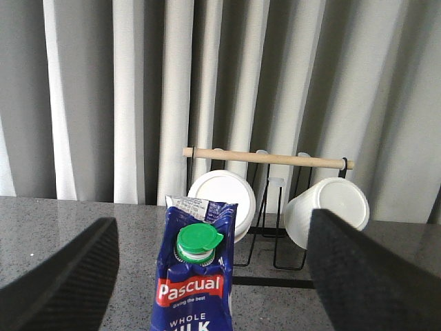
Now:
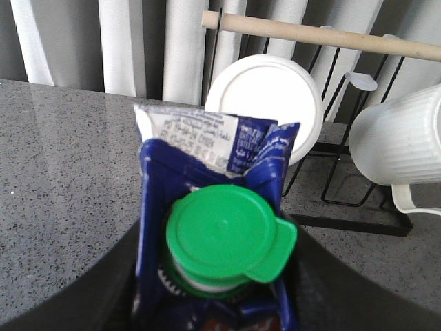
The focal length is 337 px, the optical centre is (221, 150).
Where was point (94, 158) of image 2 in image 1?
hidden
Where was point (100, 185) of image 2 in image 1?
hidden
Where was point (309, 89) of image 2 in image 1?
[245, 188]
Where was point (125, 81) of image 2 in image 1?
[129, 193]
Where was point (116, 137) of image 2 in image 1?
[124, 233]
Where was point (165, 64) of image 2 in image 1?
[159, 179]
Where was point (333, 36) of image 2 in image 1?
[260, 157]
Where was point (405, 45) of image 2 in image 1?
[302, 159]
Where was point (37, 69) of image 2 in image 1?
[66, 189]
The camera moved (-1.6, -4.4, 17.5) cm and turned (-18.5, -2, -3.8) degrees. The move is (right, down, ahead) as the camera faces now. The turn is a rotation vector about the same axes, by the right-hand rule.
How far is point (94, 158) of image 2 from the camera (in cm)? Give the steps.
In image 1: hidden, so can't triangulate
Depth by eye: about 38.3 cm
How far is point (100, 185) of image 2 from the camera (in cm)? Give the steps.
In image 1: hidden, so can't triangulate
Depth by eye: about 35.3 cm
